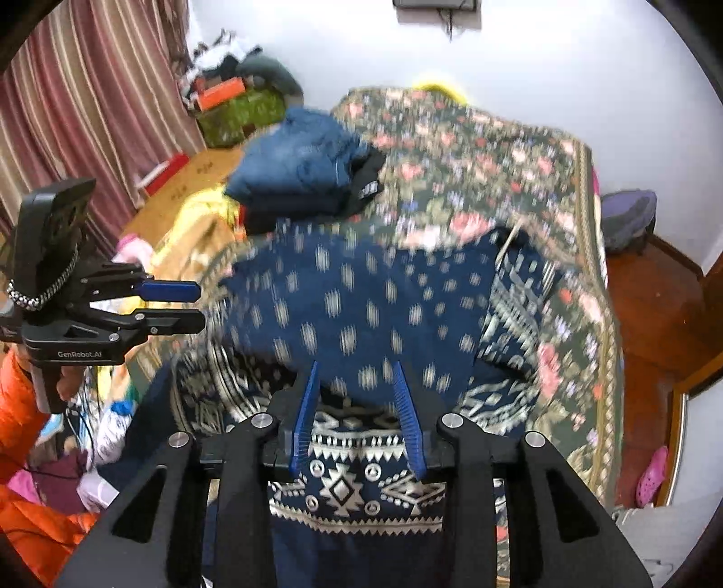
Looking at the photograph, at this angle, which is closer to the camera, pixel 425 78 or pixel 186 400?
pixel 186 400

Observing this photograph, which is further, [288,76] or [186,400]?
[288,76]

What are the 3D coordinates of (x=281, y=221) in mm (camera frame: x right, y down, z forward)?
(-113, -123, 423)

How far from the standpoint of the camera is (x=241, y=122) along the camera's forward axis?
127.7 cm

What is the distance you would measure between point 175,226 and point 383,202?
0.49m

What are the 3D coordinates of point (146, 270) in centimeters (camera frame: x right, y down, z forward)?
(-53.4, -7.3, 57.5)

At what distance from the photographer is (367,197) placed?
0.43 meters

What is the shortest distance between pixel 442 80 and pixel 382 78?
0.32m

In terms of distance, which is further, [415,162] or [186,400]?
[415,162]

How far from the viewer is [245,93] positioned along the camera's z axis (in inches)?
47.06

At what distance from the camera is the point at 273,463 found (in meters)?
0.07

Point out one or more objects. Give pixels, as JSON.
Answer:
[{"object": "bed", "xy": [582, 189]}]

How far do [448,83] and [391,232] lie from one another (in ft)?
4.07

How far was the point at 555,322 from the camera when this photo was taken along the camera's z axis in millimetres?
240

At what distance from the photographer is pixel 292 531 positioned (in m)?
0.15

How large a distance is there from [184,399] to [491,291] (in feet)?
1.08

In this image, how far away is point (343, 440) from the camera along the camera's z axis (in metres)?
0.19

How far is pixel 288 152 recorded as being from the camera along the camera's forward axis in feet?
1.55
